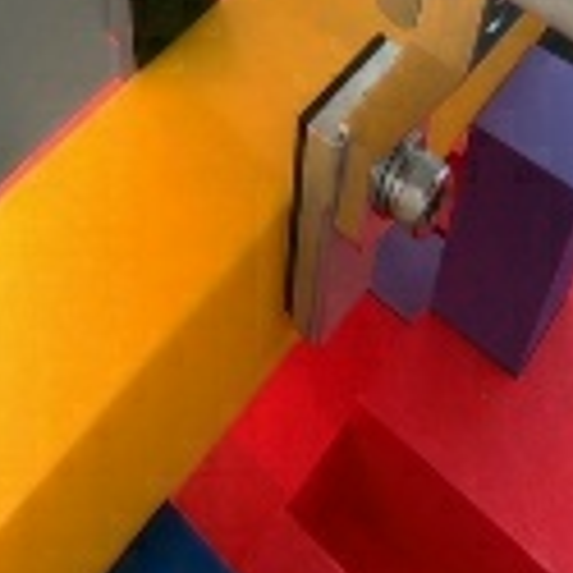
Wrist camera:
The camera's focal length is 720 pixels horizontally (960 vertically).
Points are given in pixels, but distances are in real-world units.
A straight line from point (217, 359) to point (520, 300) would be 10.7 centimeters long.
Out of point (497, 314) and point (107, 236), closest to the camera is point (107, 236).
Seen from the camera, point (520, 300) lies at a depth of 19.8 centimeters.
